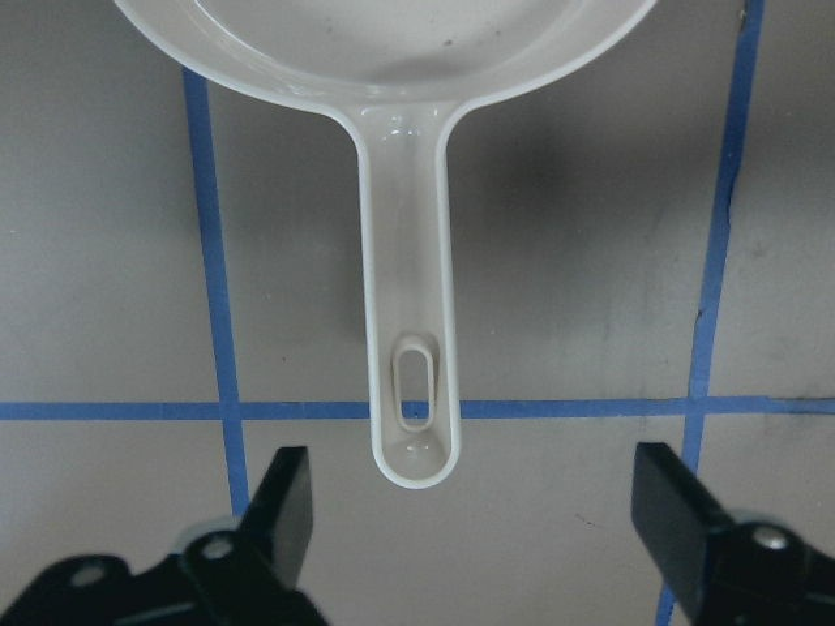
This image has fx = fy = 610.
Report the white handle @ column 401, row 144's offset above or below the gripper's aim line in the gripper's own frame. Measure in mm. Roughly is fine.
up: 84 millimetres
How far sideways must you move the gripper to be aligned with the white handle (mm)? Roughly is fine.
left: 22 millimetres
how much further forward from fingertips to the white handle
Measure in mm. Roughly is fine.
about 67 millimetres
